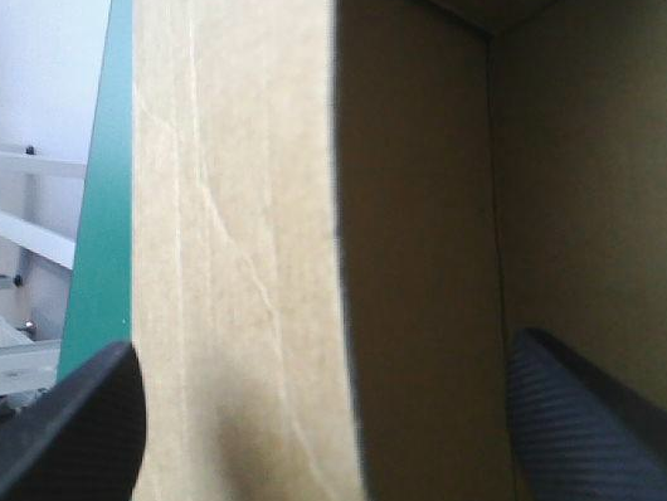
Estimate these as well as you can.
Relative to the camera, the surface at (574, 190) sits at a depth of 265 mm.
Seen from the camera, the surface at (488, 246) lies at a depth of 289 mm.
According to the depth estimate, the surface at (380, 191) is 249 mm from the camera.
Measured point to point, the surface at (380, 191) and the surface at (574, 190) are 84 mm apart.
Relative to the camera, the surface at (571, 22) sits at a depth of 265 mm.
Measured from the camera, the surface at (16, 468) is 76 mm away.
